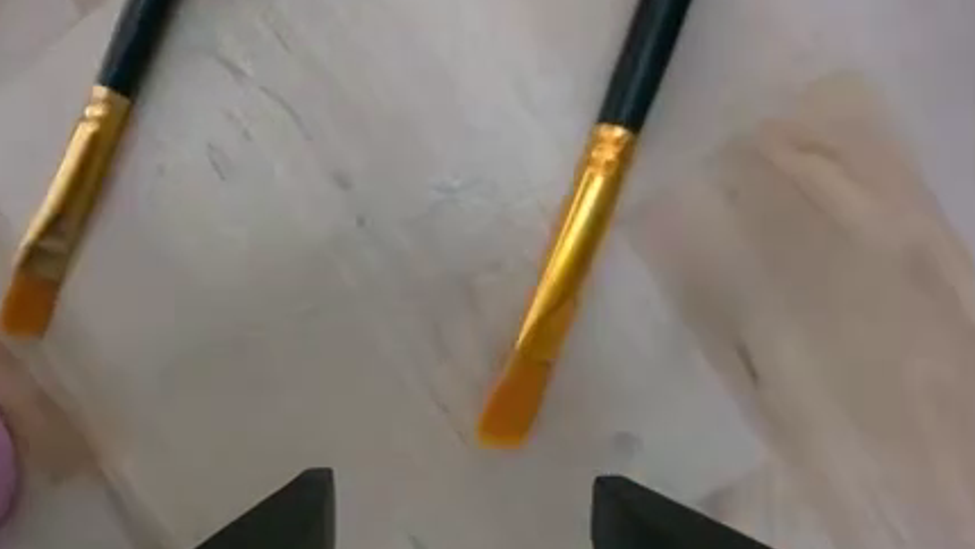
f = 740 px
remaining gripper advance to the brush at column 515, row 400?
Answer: 2 cm
